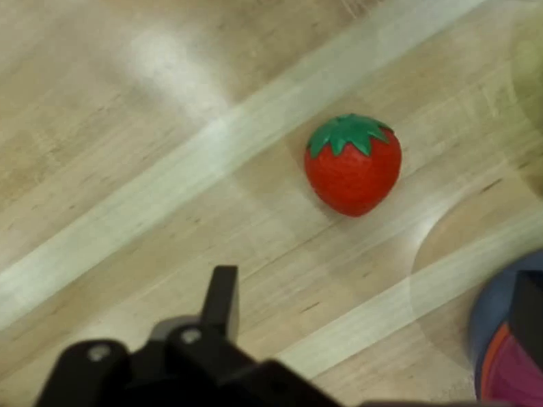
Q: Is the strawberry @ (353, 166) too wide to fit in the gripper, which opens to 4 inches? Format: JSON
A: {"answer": false}
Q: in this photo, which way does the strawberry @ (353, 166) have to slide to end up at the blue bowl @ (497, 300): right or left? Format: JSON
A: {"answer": "right"}
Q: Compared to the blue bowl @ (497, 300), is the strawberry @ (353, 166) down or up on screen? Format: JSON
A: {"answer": "up"}
